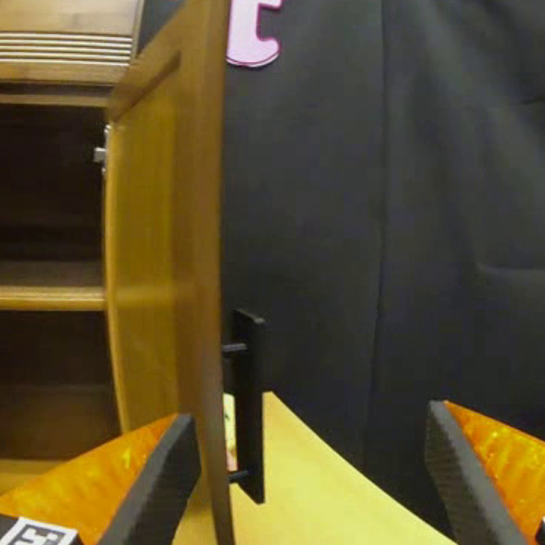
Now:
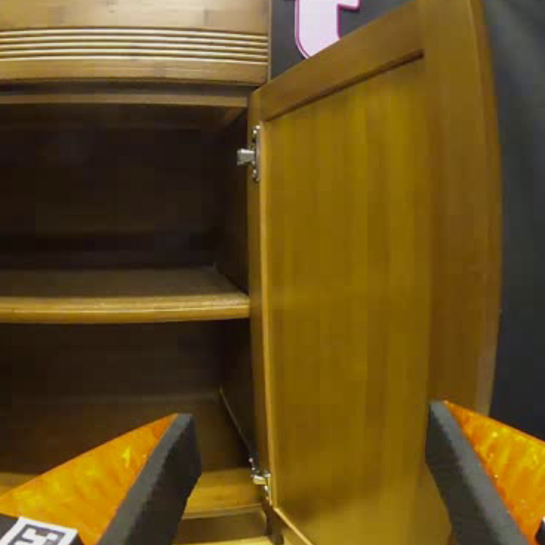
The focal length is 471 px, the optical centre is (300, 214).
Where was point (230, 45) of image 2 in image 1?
[94, 47]
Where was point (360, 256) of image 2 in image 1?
[149, 256]
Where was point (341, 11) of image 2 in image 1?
[262, 10]
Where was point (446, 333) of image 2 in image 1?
[185, 337]
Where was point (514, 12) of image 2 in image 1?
[442, 15]
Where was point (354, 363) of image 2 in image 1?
[152, 361]
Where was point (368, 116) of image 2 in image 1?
[156, 117]
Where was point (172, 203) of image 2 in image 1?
[71, 200]
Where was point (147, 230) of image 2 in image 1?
[47, 225]
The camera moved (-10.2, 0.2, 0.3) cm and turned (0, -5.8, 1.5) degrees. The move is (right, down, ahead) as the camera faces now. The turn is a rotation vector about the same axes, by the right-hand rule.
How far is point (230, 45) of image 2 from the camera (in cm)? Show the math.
Match in image 1: (94, 47)
Lens distortion: too large to triangulate
Depth ≈ 42.8 cm
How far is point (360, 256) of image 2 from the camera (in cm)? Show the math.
Match in image 1: (149, 256)
Lens distortion: too large to triangulate
Depth ≈ 29.0 cm
